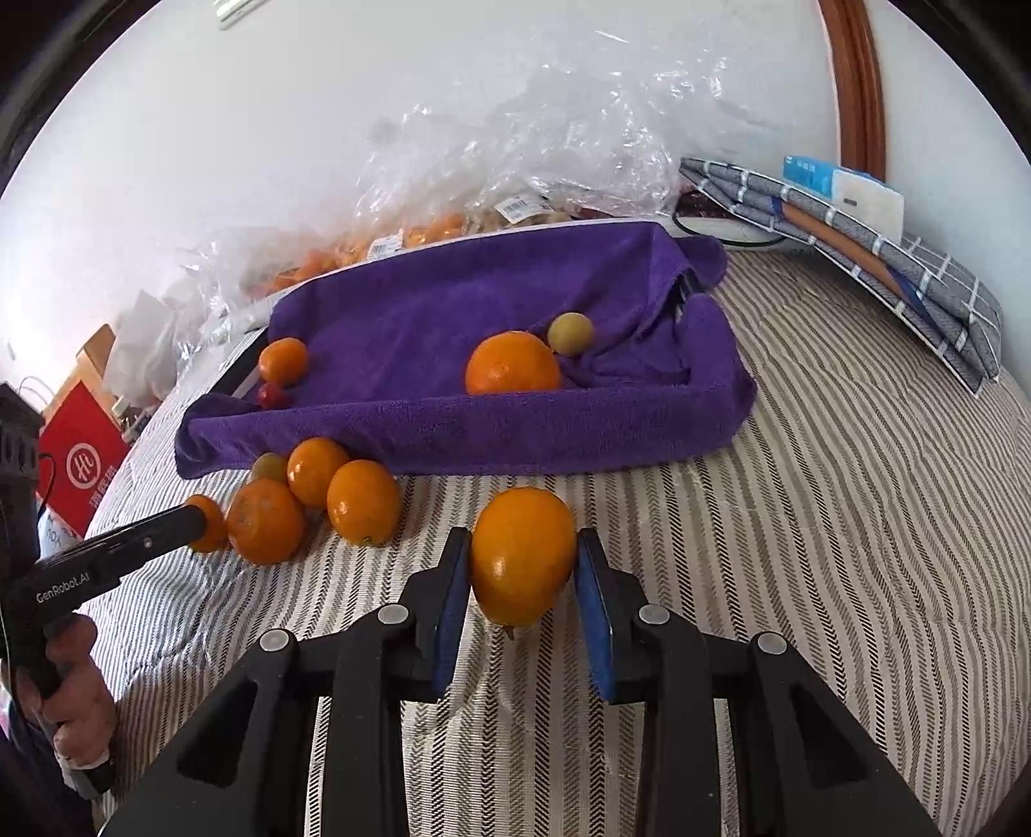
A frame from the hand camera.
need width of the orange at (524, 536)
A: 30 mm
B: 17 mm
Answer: A: 30 mm
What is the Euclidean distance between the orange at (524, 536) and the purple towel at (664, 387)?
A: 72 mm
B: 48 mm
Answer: A: 72 mm
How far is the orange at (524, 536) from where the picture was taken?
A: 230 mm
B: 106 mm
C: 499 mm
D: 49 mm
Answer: B: 106 mm
